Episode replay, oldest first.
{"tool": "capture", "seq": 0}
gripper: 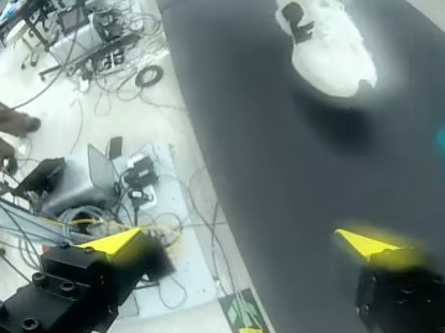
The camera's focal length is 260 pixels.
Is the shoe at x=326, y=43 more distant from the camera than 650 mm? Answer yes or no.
no
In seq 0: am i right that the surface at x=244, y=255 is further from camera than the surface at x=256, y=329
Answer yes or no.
no
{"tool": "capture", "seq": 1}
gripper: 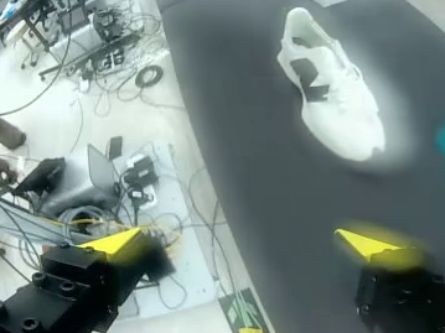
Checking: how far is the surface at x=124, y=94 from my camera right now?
It's 1606 mm away.
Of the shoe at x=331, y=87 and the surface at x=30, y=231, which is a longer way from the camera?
Looks like the surface at x=30, y=231.
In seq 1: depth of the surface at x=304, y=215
I'd say 373 mm.
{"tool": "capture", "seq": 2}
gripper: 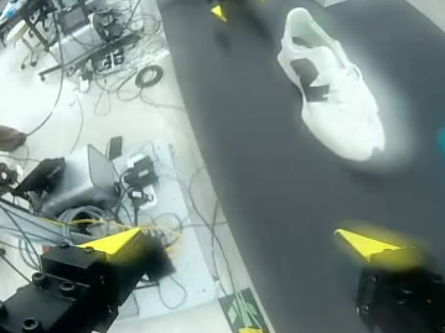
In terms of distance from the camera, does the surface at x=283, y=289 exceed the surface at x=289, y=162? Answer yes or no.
no
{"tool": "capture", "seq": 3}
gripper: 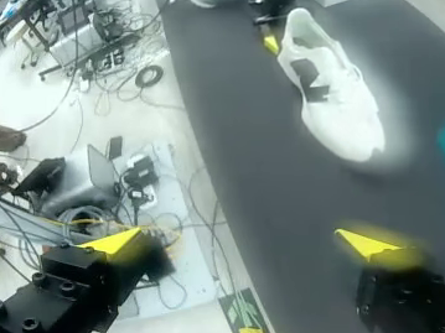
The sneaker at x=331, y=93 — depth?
Estimated at 359 mm.
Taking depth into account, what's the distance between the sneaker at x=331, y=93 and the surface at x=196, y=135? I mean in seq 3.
That's roughly 243 mm.
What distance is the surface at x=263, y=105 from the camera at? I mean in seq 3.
It's 460 mm away.
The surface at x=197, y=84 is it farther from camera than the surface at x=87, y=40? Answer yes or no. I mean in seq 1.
no
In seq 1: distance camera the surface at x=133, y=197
About 1142 mm from the camera.
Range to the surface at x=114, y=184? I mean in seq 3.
It's about 1186 mm away.
